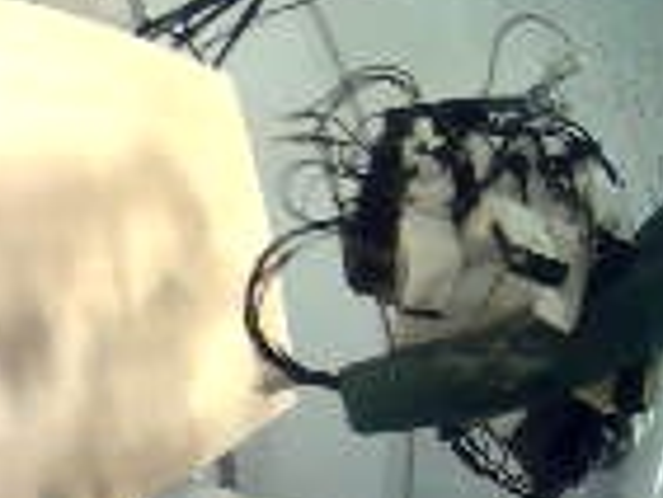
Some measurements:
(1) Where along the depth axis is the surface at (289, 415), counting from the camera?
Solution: 1299 mm
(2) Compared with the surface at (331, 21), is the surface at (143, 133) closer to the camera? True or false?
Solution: true
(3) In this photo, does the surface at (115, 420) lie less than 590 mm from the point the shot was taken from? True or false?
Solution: true
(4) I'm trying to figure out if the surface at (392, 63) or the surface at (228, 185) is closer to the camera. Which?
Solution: the surface at (228, 185)
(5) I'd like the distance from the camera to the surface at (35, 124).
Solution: 318 mm
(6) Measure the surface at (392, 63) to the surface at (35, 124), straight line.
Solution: 1105 mm
